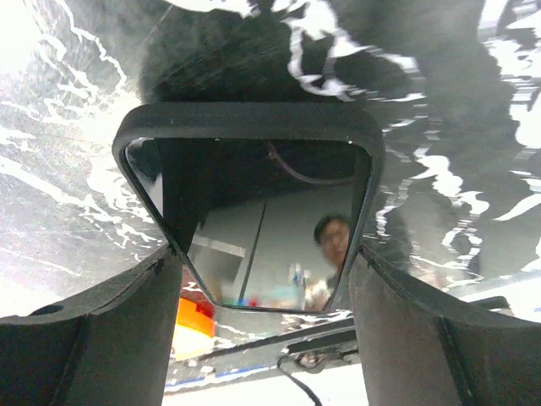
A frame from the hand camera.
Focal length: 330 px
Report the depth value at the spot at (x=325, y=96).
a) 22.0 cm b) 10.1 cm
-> b)
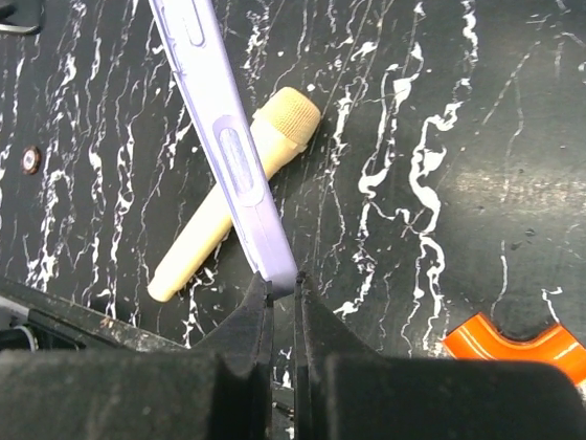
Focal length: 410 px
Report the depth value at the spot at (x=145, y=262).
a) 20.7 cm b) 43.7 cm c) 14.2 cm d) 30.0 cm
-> b)
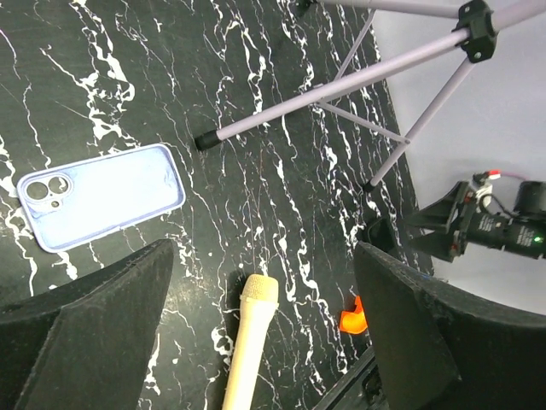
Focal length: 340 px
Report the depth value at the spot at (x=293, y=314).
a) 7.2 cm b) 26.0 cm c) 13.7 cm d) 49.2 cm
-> d)
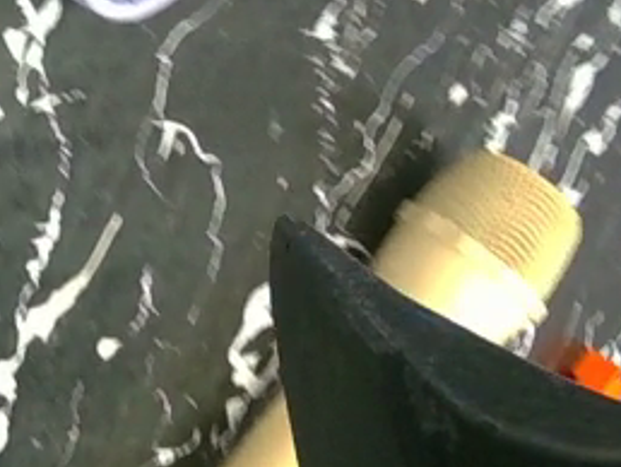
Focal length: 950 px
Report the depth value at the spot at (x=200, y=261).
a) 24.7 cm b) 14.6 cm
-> a)
